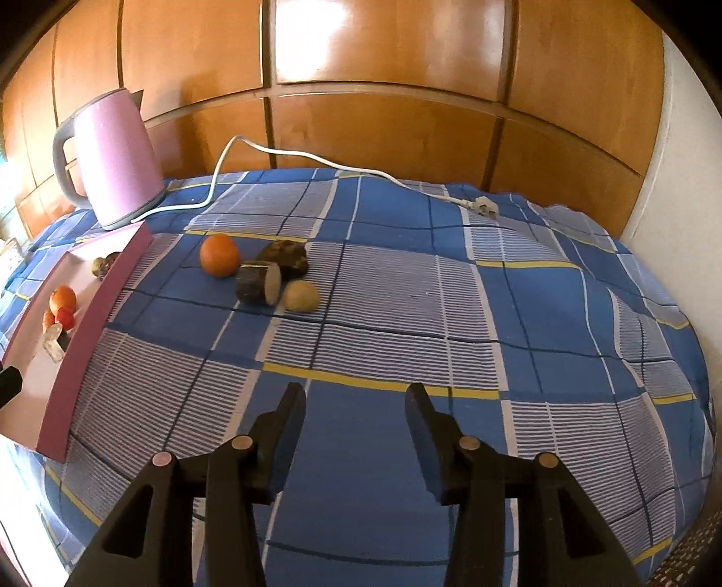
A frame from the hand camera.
(1) Which direction, left or right as seen in the image, should the small tan fruit located at <301, 296> be nudged to get it farther from the loose plug?
Solution: left
(2) Suppose the loose plug gets flicked horizontally so it leaves the picture as soon as possible. Does it go right or left?
Solution: right
(3) If a lamp at the camera lit two equally pale objects, which would get more light, the loose plug or the small tan fruit located at <301, 296>?
Solution: the small tan fruit
